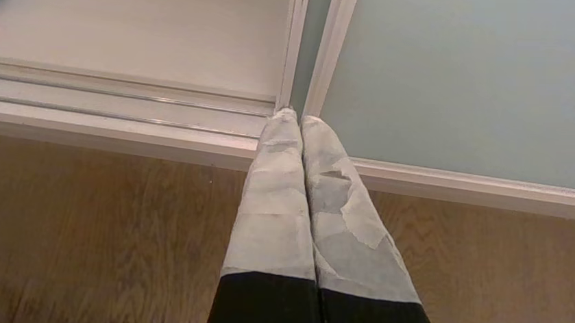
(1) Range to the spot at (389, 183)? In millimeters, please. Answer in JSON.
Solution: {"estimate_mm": 718}
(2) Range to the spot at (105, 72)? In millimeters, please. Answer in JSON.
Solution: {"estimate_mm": 686}
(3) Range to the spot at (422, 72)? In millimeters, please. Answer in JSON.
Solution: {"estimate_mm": 470}
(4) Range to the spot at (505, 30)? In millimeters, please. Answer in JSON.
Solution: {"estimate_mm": 409}
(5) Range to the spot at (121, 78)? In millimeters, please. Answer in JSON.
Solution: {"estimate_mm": 689}
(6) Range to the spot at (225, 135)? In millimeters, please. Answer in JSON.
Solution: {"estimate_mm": 681}
